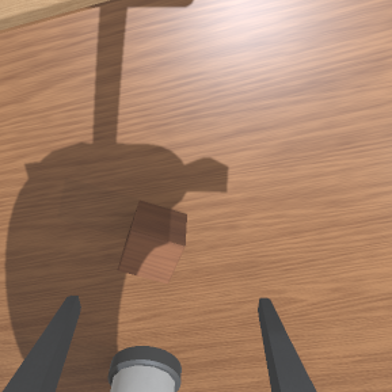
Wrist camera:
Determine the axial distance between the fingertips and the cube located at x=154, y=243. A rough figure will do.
Roughly 10 cm ahead of the tips.
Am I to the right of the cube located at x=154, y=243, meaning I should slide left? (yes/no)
yes
